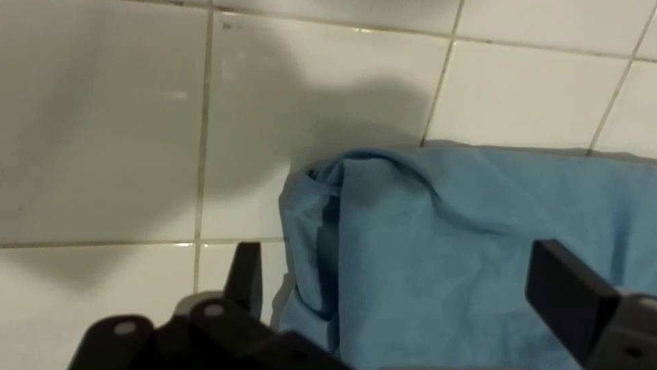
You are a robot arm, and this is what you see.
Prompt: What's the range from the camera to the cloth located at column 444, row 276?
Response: around 26 centimeters

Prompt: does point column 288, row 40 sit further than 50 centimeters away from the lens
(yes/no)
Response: no

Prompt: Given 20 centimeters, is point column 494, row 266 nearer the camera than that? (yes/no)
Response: no

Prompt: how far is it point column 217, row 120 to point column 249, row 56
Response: around 3 centimeters

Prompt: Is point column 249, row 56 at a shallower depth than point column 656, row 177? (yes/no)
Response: yes

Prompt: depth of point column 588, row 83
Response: around 27 centimeters

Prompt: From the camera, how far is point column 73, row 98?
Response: around 20 centimeters

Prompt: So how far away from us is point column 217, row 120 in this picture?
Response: around 22 centimeters

